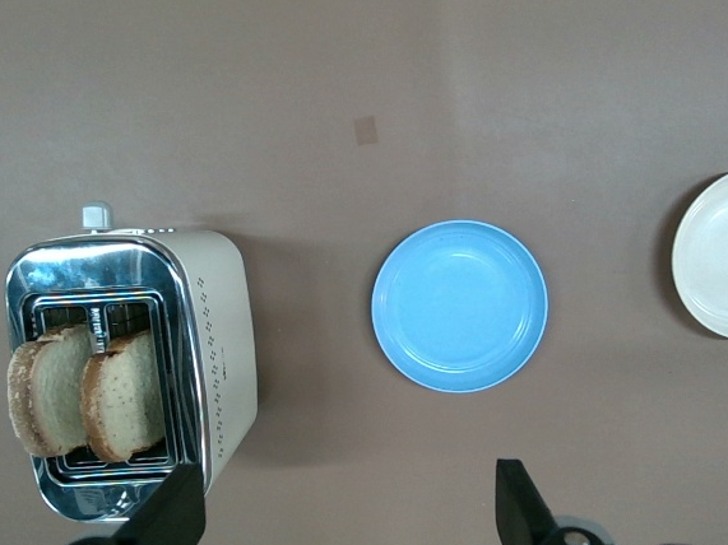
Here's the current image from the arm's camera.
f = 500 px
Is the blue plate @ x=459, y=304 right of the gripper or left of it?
Right
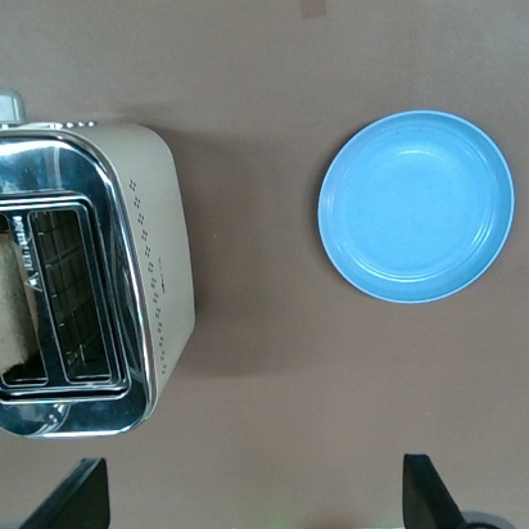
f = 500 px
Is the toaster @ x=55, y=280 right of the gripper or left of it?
Left
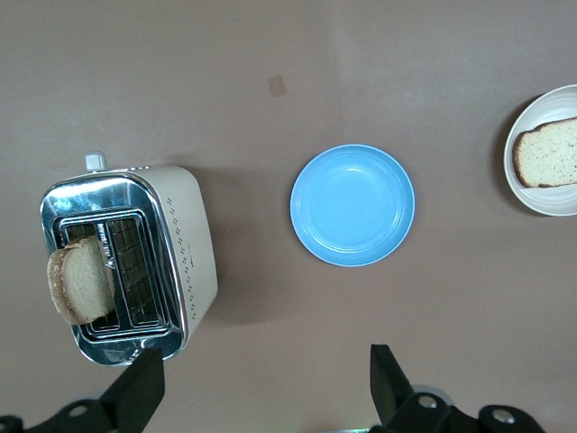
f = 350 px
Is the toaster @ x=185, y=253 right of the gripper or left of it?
Left
